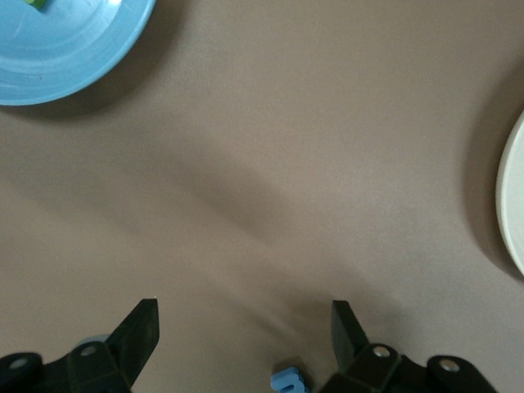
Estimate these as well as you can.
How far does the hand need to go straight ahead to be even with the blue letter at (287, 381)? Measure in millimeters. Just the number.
77
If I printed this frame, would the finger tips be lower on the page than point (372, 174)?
yes
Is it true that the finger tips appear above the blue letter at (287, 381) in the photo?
yes
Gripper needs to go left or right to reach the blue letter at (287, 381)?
right
